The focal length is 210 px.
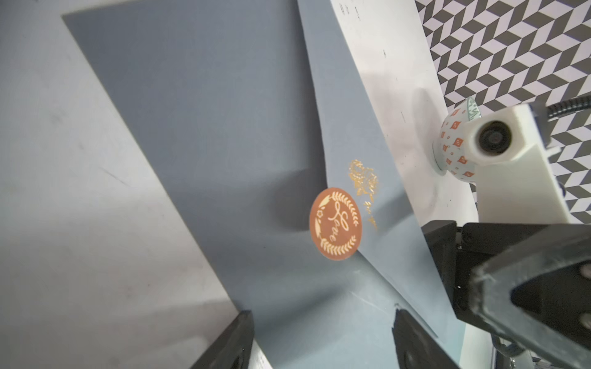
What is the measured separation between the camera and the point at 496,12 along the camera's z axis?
383 mm

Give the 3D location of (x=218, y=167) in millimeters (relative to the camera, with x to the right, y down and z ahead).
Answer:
(-44, -13, 97)

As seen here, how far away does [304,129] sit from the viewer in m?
0.119

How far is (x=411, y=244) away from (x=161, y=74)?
162 mm

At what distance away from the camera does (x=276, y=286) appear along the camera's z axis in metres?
0.109

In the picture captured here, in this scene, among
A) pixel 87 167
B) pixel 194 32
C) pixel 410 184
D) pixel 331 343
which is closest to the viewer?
pixel 87 167

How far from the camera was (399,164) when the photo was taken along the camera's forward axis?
23.5 cm

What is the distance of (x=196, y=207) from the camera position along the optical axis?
9.2 cm

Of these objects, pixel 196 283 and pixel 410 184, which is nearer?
pixel 196 283

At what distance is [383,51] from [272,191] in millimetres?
251

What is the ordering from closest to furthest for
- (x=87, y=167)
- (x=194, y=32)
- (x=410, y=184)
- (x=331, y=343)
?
(x=87, y=167) → (x=194, y=32) → (x=331, y=343) → (x=410, y=184)

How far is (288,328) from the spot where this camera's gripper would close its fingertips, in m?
0.026

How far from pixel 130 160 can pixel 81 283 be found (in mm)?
43

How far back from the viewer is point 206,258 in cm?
9.4

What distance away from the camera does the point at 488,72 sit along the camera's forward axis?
416 millimetres

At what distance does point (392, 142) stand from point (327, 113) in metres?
0.135

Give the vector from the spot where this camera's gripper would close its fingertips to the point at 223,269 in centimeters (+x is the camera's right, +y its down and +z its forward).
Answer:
(-4.2, -1.8, 0.2)

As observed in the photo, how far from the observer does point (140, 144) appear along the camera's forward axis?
0.083 m

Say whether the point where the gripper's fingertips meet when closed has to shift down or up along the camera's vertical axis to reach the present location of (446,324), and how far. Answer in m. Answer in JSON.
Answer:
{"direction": "down", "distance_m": 0.035}

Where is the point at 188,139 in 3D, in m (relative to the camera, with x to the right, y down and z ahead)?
(-0.056, -0.024, 0.092)

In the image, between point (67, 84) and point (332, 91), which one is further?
point (332, 91)

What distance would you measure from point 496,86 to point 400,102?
1.016 feet

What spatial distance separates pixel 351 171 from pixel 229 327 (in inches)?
3.60

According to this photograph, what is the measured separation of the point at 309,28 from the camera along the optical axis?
0.133m

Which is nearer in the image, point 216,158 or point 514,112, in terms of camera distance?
point 216,158

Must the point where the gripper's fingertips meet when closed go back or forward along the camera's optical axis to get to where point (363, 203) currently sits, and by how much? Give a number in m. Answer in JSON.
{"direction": "forward", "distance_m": 0.027}

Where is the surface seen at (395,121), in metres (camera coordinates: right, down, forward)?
(0.098, -0.085, 0.247)
